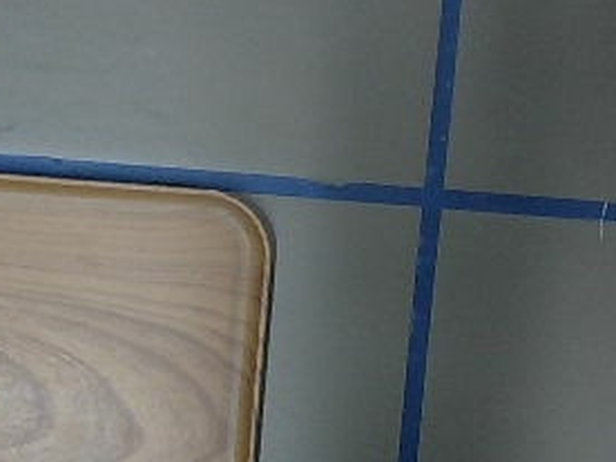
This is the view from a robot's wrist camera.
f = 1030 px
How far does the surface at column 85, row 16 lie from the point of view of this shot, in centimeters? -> 51.8
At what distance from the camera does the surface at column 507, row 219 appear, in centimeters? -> 54.1
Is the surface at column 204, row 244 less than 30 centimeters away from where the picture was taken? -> no
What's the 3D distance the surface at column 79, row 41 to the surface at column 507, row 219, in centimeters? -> 23.7
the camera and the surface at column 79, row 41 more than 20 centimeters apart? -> yes
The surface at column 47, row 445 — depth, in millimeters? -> 524
